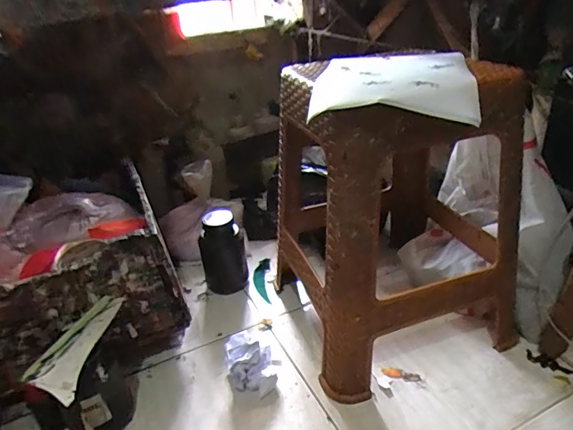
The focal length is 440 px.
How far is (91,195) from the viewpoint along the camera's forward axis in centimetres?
94.5

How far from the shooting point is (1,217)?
0.720 m

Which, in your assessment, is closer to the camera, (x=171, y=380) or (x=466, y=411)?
(x=466, y=411)

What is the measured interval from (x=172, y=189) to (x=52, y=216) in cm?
40.4

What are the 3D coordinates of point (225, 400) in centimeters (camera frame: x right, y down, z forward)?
(-10.0, 30.6, 71.9)

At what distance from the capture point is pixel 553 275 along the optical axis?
749 mm

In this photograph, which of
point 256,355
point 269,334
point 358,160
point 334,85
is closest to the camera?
point 358,160

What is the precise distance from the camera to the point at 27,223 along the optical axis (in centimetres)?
85.3

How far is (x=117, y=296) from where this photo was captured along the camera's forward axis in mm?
725

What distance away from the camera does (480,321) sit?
2.705 feet

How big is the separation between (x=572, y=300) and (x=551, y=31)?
46.0 cm

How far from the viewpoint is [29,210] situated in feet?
2.902

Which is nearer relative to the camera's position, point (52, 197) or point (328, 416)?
point (328, 416)

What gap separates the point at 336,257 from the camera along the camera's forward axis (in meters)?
0.615

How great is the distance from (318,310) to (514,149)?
0.373 metres

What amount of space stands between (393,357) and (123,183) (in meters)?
0.657

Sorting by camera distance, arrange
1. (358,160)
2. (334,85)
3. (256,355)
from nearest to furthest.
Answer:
1. (358,160)
2. (334,85)
3. (256,355)

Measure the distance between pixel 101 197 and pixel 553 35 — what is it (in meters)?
0.922

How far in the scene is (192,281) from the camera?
1007 mm

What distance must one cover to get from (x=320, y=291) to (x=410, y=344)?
0.229 metres

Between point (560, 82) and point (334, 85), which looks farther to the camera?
point (560, 82)

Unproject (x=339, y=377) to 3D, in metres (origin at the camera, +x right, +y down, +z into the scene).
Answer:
(0.084, 0.258, 0.691)

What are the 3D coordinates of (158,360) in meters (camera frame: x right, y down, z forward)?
(-0.238, 0.271, 0.811)
